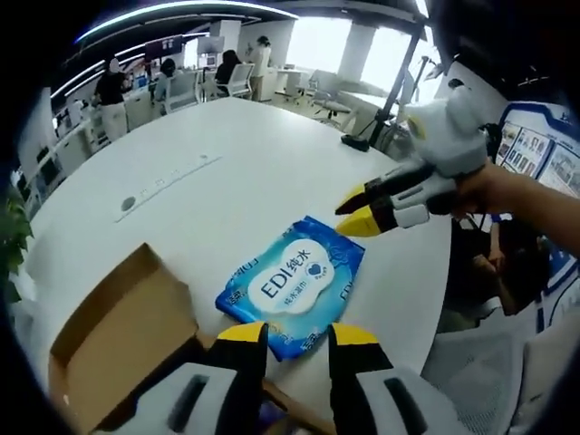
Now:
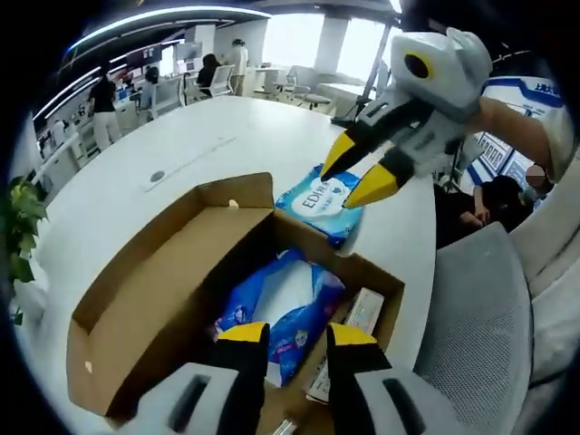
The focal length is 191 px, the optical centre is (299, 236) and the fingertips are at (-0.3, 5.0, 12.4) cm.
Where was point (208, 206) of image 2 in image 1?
[160, 267]
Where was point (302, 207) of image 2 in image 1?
[260, 293]
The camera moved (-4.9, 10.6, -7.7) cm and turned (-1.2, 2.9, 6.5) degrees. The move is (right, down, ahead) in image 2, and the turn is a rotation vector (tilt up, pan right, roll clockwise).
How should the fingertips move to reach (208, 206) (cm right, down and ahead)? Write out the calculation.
In image 1: (160, 267)
Lens distortion: too large to triangulate
Depth ~ 27.1 cm
Right of the camera ~ -14.0 cm
Down from the camera ~ -4.7 cm
From the fingertips = (right, down, depth) - fingertips = (-14.0, -4.7, 27.1) - (-0.3, 5.0, 12.4) = (-13.7, -9.7, 14.7) cm
If I closed now, would that point be between the fingertips? no
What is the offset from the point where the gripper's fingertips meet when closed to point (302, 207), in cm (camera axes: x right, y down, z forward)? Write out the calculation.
In image 1: (260, 293)
Lens distortion: small
Without the rotation = (260, 293) rotated by (1.2, -2.9, -6.5) degrees = (257, 294)
Disparity in y = 294 - 207 = 87 px
Pixels from centre = 294 - 236 = 58 px
Depth = (focal length * move down - pixels from centre * move ahead) / disparity = (191 * 10.6 - 58 * (-7.7)) / 87 = (2024.6 - (-446.6)) / 87 = 2471.2 / 87 = 28.4 cm
Right of the camera = (x - centre x) * depth / focal length = (302 - 299) * 28.4 / 191 = 0.4 cm
Down from the camera = (y - centre y) * depth / focal length = (207 - 236) * 28.4 / 191 = -4.3 cm
From the fingertips = (right, down, depth) - fingertips = (0.4, -4.3, 28.4) - (-0.3, 5.0, 12.4) = (0.7, -9.3, 16.0) cm
If I closed now, would that point be between the fingertips? no
